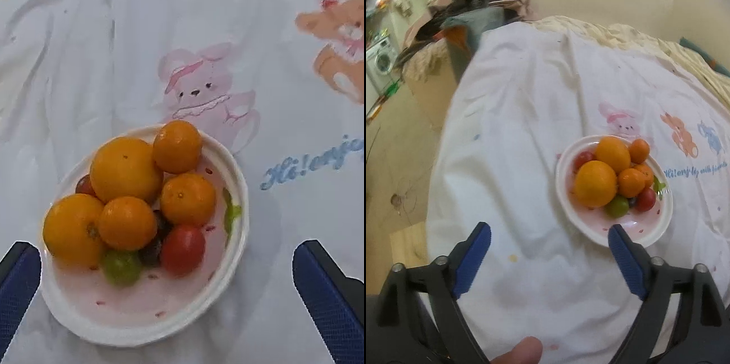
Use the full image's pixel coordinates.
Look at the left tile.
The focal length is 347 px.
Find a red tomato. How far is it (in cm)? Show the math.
Position in the image: (183, 249)
Endpoints: (162, 245), (203, 256)
Span in pixels = √((203 − 162)² + (256 − 245)²) = 42 px
Actual span ≈ 3.2 cm
Distance from the camera = focal length × actual span / span in pixels = 347 × 3.2 / 42 = 26.4 cm
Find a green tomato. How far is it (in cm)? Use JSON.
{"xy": [121, 266], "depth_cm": 25.8}
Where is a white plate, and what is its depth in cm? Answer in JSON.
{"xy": [125, 325], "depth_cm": 23.5}
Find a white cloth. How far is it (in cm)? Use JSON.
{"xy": [349, 227], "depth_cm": 20.6}
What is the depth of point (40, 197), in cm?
35.4
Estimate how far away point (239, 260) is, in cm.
21.7
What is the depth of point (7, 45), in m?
0.508
